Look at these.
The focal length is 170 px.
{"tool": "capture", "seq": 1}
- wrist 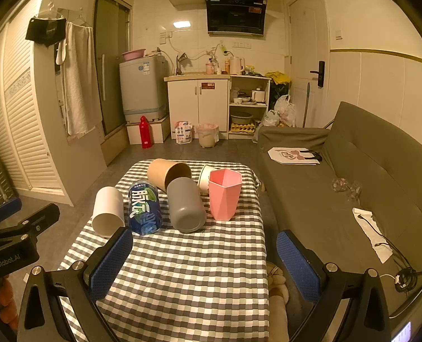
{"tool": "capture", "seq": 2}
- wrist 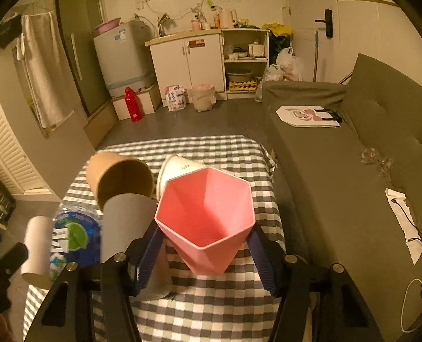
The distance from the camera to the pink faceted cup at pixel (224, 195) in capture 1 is 308 mm.
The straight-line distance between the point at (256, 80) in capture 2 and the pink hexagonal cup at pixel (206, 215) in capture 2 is 1957 mm.
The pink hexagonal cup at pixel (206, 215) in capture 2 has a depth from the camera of 166 mm.
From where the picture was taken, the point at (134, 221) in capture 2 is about 146 mm away.
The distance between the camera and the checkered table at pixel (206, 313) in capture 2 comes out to 127 mm.
